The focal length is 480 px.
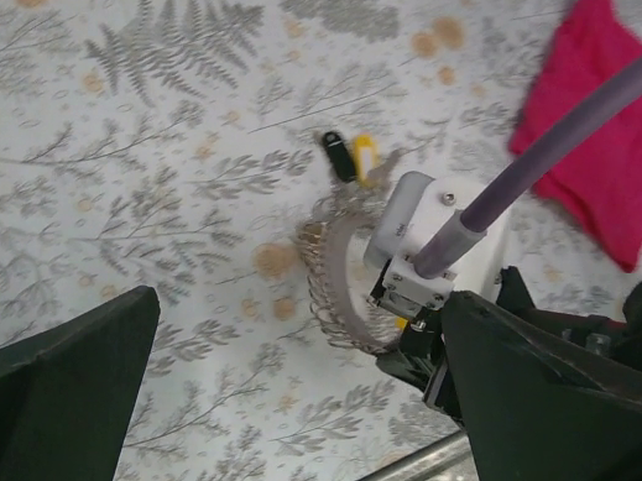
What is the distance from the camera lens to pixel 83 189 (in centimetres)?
33.7

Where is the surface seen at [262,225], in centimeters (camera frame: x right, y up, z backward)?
(-4.6, 1.2, -38.2)

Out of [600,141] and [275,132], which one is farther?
[600,141]

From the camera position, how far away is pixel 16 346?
0.093 meters

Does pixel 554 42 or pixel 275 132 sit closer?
pixel 275 132

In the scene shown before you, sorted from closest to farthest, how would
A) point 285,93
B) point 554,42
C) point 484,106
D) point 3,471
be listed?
point 3,471, point 285,93, point 484,106, point 554,42

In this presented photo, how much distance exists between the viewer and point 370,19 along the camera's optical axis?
47.3 cm

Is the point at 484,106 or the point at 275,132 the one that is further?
the point at 484,106

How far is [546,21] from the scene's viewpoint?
0.574 m

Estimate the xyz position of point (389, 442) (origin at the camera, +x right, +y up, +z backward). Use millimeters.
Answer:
(54, -160, -382)

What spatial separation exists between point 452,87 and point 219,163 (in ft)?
0.853

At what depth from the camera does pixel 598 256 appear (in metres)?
0.516

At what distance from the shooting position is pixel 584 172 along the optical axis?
0.494 metres

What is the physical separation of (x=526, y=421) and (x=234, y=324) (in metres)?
0.281

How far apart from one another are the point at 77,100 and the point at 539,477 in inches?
14.64

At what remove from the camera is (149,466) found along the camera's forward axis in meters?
0.314

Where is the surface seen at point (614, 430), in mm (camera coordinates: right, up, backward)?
(42, -28, -70)

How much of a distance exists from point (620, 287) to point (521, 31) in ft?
1.004

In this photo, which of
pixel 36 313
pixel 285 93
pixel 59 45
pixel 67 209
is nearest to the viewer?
pixel 36 313

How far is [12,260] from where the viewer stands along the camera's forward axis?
0.311 metres

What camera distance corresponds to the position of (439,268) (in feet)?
0.499

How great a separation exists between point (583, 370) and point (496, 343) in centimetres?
2.6

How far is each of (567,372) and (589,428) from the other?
0.037ft
